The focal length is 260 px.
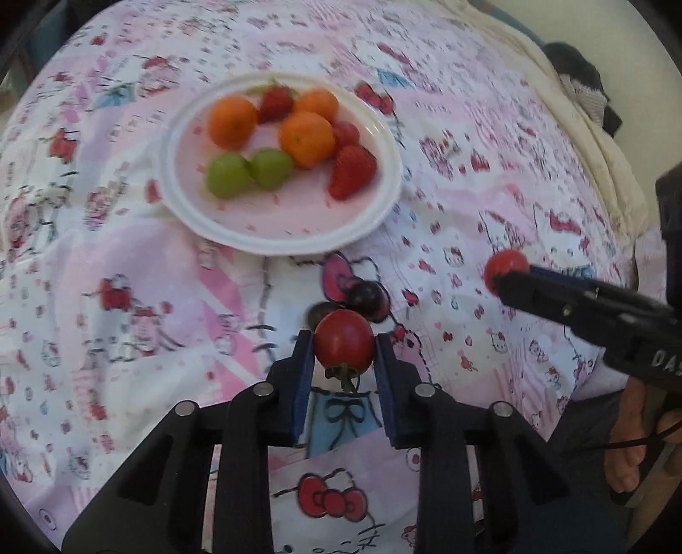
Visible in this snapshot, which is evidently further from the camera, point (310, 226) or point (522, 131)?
point (522, 131)

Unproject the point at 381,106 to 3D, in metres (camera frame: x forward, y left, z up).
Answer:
(0.235, -0.041, 0.177)

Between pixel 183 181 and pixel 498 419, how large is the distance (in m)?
0.215

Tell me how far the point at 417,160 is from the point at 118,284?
0.272m

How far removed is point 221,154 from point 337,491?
25.2 centimetres

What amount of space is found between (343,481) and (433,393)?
3.93 inches

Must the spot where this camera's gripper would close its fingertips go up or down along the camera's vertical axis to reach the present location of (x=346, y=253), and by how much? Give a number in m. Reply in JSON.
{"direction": "up", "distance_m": 0.049}

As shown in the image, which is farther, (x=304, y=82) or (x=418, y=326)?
(x=304, y=82)

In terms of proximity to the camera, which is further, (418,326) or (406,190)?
(406,190)

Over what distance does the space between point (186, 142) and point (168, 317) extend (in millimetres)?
136

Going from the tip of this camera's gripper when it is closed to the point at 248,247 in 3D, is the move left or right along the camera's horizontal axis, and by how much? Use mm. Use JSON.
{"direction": "left", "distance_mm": 54}

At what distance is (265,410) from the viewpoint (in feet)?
0.233

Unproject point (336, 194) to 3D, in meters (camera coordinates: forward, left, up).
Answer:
(0.197, 0.005, 0.062)

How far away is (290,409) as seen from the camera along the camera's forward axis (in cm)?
7.2

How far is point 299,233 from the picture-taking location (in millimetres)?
174

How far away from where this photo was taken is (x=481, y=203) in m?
0.239

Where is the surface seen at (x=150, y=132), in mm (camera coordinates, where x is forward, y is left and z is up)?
(152, 161, 119)

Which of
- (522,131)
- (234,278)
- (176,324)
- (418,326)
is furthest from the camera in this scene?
(522,131)

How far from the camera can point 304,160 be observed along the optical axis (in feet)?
0.594

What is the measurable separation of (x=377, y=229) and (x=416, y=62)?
0.316m

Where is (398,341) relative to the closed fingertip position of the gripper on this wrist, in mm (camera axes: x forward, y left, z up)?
(39, -38, -10)

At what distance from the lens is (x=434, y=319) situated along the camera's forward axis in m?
0.182

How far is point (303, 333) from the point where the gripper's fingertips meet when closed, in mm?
25

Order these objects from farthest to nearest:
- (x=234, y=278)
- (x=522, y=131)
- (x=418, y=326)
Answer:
(x=522, y=131) > (x=418, y=326) > (x=234, y=278)

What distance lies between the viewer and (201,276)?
0.484 feet

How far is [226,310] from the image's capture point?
151 mm

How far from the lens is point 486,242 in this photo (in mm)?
215
